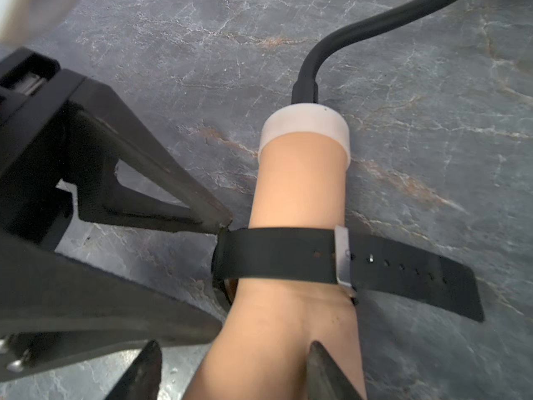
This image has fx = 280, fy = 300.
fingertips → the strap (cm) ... 4
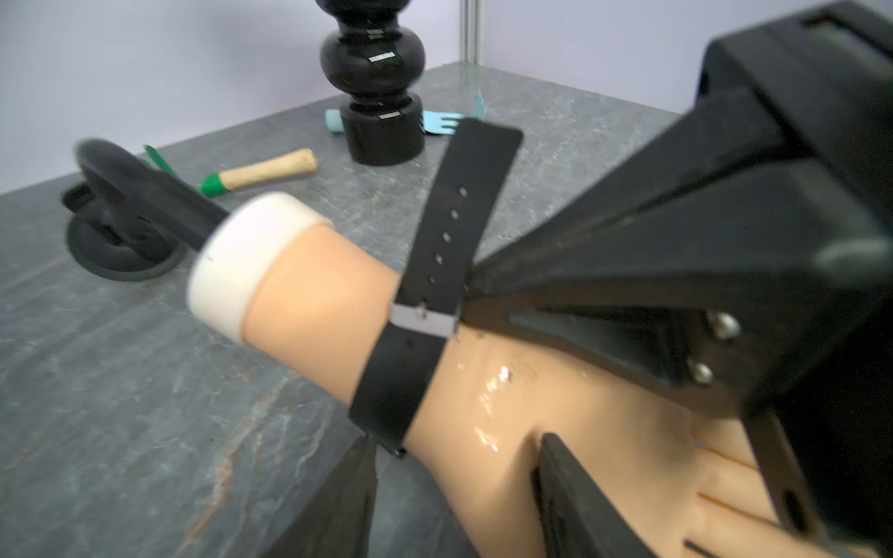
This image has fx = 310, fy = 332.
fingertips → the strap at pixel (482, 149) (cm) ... 8
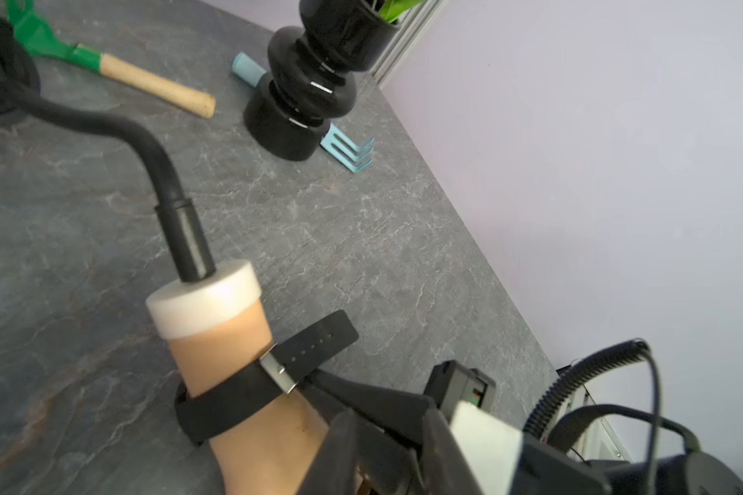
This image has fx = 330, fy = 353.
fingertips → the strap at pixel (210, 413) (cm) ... 10
